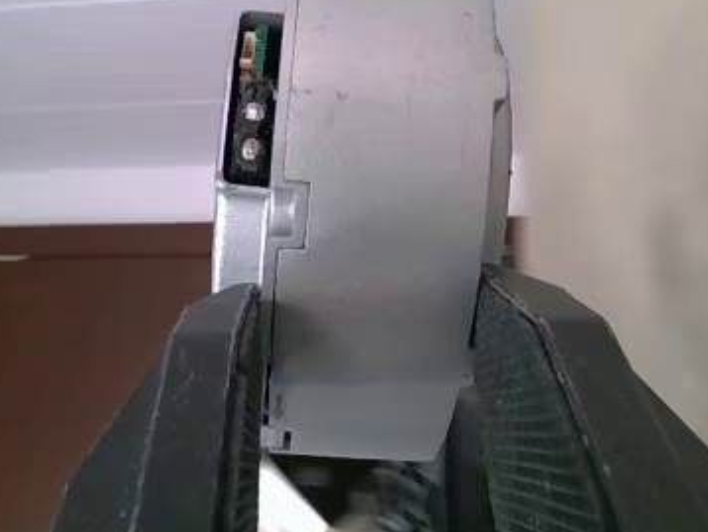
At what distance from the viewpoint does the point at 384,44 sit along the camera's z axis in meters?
0.10

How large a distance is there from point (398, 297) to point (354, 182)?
1.5 cm

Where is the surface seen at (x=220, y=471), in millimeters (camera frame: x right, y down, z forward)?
(-11, 17, 66)

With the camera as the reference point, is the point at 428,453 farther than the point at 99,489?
Yes

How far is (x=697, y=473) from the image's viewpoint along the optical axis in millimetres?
67

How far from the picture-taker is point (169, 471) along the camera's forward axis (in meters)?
0.07

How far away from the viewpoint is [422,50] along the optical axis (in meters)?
0.10

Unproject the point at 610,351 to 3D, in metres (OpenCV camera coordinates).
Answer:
(0.025, 0.008, 0.078)

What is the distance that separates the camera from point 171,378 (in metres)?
0.07

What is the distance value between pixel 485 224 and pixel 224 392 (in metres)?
0.04

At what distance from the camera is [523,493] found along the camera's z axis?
8.2 centimetres

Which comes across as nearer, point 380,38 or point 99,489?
point 99,489

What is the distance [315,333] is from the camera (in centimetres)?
9.9

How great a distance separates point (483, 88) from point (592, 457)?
4.9cm

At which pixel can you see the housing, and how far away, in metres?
[382,173], 0.095 metres

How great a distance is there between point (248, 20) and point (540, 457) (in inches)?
3.16

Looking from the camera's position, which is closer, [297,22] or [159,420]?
[159,420]

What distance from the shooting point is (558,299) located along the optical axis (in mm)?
87
